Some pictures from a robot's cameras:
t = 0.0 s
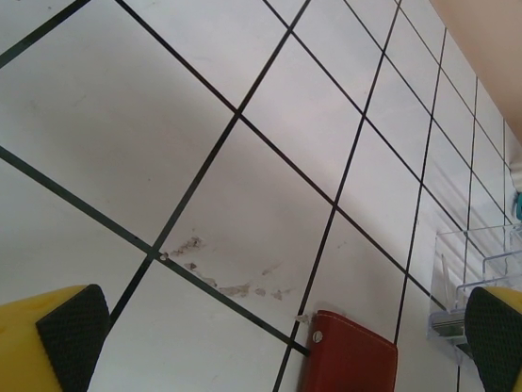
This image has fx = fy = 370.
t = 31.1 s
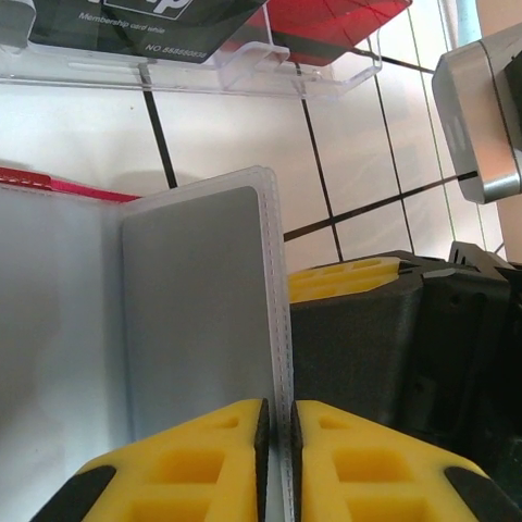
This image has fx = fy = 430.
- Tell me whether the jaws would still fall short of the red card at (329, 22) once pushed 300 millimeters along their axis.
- No.
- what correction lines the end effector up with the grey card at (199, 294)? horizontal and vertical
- 20 millimeters to the left and 18 millimeters up in the end effector's frame.
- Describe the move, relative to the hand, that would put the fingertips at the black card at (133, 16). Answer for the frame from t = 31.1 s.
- Travel 42 millimeters to the left, 81 millimeters up and 73 millimeters forward.
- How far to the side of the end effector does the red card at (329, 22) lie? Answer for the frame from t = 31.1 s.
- That's 23 millimeters to the right.
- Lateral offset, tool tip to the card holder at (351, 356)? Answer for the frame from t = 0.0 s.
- I'd say 42 millimeters to the right.
